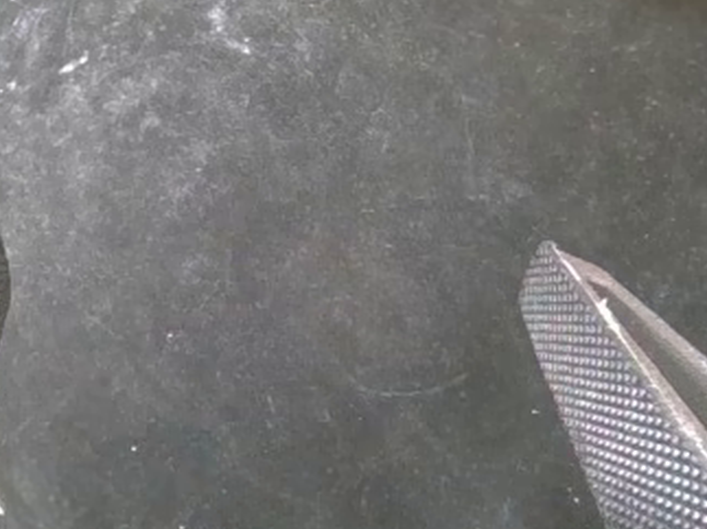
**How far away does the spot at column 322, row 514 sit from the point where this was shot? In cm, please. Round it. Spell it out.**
nineteen centimetres

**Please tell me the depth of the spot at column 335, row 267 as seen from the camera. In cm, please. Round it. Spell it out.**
twenty-one centimetres

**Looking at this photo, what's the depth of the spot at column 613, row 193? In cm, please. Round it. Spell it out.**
twenty centimetres

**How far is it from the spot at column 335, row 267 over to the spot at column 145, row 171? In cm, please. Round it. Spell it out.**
seven centimetres

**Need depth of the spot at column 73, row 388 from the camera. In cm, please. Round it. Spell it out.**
twenty-one centimetres

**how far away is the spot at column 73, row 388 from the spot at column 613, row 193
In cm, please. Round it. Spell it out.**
sixteen centimetres

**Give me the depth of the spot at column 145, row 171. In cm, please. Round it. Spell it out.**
twenty-two centimetres

